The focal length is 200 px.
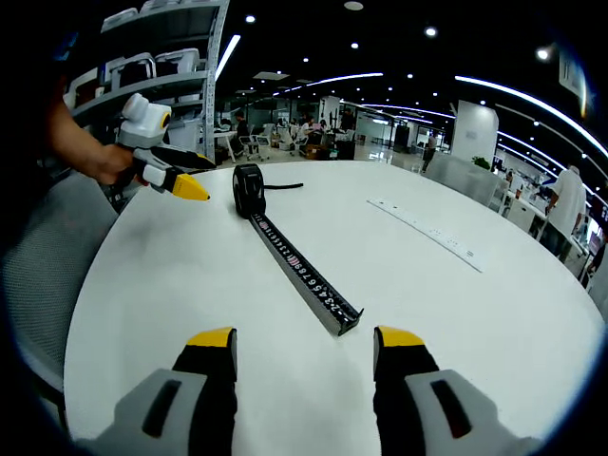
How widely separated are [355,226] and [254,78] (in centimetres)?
633.1

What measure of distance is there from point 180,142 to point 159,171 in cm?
115.1

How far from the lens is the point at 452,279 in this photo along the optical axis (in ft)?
0.750

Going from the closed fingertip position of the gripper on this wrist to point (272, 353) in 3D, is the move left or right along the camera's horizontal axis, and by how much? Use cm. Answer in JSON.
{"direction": "left", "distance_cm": 3.3}

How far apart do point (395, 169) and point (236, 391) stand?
3.266 feet

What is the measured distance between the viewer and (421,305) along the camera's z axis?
192mm

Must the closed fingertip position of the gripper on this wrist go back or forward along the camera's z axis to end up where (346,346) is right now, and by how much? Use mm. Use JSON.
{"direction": "forward", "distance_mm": 28}

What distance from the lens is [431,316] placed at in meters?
0.177

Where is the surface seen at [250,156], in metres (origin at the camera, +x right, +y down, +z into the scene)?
(-1.389, -1.900, 4.497)

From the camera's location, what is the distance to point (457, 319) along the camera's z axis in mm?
169

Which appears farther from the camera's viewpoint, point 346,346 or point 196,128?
point 196,128

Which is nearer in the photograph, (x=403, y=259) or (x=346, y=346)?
(x=346, y=346)

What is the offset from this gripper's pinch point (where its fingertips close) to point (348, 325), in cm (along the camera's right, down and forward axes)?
(3.2, 1.8, 3.6)

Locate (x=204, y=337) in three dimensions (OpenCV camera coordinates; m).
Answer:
(-0.052, 0.052, 0.082)

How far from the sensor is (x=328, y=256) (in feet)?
0.865

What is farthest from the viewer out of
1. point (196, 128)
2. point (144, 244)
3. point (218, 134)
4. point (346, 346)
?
point (218, 134)

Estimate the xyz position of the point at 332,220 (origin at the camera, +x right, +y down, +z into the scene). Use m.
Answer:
(0.043, -0.024, 0.350)

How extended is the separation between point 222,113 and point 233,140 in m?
1.732

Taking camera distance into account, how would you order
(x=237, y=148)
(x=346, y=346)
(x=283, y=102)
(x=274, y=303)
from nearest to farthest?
(x=346, y=346) < (x=274, y=303) < (x=237, y=148) < (x=283, y=102)

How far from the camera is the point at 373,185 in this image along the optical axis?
1.880 ft

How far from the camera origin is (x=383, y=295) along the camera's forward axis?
0.206 m

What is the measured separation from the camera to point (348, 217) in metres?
0.369

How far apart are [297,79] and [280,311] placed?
6.616m

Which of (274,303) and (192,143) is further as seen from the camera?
(192,143)

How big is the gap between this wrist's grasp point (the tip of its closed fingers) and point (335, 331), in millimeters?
53

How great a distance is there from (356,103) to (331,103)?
0.859 metres

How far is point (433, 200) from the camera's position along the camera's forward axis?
0.526 metres
